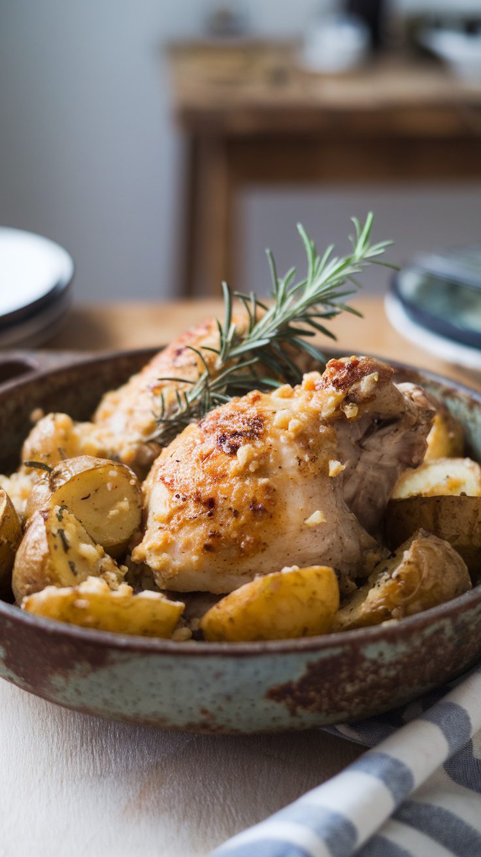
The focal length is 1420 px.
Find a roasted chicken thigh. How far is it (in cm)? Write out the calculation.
Pixel: (283, 478)
Endpoints: (134, 560), (425, 398)
Size in the image = √((425 − 134)² + (560 − 398)²) = 333 px
True size ≈ 13.2 cm
Depth = focal length × true size ÷ size in the image = 1420 × 13.2 ÷ 333 = 56.3 cm
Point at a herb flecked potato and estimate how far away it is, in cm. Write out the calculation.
Pixel: (107, 609)
Endpoints: (25, 598), (179, 615)
Size in the image = √((179 − 25)² + (615 − 598)²) = 155 px
True size ≈ 5.7 cm
Depth = focal length × true size ÷ size in the image = 1420 × 5.7 ÷ 155 = 52.2 cm
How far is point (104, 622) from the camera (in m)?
0.52
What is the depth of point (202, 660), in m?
0.50
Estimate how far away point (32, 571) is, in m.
0.54
